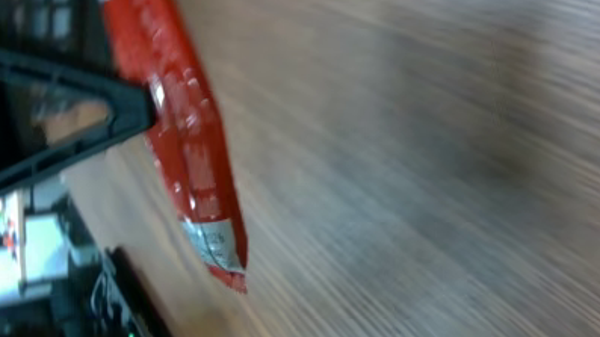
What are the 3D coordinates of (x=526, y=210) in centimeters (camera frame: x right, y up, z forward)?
(8.5, -1.6, 18.4)

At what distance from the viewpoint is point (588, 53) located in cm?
16.4

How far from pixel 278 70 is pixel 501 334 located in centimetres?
18.9

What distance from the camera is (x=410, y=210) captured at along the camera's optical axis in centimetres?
22.8

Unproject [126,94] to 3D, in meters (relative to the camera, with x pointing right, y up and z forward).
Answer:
(-0.059, 0.025, 0.167)

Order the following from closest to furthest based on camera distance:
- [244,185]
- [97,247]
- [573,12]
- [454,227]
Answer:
1. [573,12]
2. [454,227]
3. [244,185]
4. [97,247]

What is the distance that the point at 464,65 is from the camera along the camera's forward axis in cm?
20.0

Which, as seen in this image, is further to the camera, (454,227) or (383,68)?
(383,68)

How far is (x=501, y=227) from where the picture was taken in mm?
193

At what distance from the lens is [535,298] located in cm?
18.4

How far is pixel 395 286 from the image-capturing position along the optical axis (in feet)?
0.785

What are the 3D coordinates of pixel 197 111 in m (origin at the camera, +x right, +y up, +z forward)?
(-0.034, 0.019, 0.165)

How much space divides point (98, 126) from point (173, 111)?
0.091 feet

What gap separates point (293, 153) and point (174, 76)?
5.40 inches

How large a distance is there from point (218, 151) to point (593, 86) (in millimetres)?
126

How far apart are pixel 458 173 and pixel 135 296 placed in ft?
1.425

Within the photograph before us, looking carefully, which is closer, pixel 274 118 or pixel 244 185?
pixel 274 118

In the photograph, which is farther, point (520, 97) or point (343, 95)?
point (343, 95)

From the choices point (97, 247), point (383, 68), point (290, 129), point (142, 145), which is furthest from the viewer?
point (97, 247)

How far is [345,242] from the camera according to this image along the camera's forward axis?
26.6 centimetres

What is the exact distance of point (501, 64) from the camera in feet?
0.618

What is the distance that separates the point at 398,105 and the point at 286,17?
0.321ft

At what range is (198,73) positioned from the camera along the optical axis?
165mm
